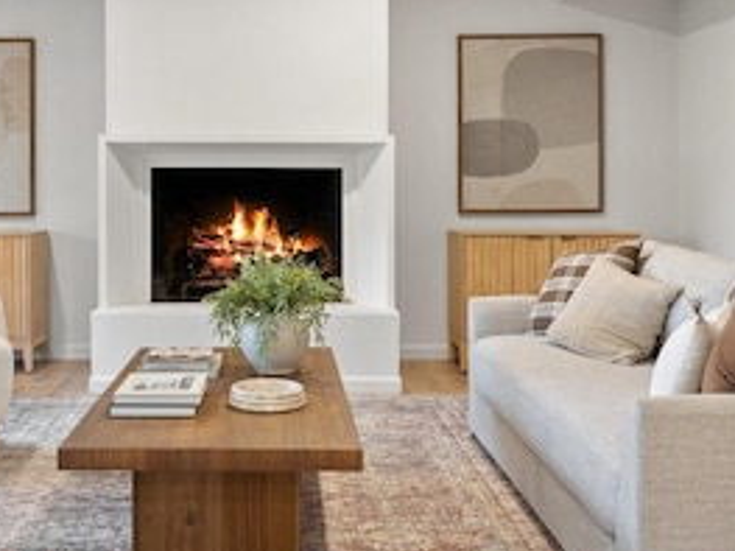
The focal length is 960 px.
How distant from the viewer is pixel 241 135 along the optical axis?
197 inches

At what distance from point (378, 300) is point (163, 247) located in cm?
123

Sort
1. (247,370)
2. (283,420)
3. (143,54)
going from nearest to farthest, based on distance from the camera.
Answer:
(283,420) < (247,370) < (143,54)

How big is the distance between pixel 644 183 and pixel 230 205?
2432mm

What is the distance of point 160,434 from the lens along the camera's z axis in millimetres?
2492

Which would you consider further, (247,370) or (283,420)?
(247,370)

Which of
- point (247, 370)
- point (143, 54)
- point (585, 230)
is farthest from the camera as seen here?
point (585, 230)

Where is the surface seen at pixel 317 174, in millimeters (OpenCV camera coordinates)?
(-292, -571, 5398)

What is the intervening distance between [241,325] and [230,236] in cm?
227

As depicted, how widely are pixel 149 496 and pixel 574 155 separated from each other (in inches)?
153

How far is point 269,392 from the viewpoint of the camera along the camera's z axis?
2790mm

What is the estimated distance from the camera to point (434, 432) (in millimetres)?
4160

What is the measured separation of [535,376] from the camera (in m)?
3.29

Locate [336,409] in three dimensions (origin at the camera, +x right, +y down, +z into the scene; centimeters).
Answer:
(-10, 38, 282)

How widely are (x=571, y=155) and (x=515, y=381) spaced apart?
2765mm

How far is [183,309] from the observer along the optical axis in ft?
16.4

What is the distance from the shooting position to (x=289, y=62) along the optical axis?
5023 mm

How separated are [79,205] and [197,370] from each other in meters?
2.68

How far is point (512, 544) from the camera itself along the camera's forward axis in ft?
9.62

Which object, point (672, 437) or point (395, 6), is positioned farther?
point (395, 6)

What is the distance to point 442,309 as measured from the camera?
581 cm

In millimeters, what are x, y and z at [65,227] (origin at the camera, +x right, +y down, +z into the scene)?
(-1783, -277, 5489)

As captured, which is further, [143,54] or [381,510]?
[143,54]
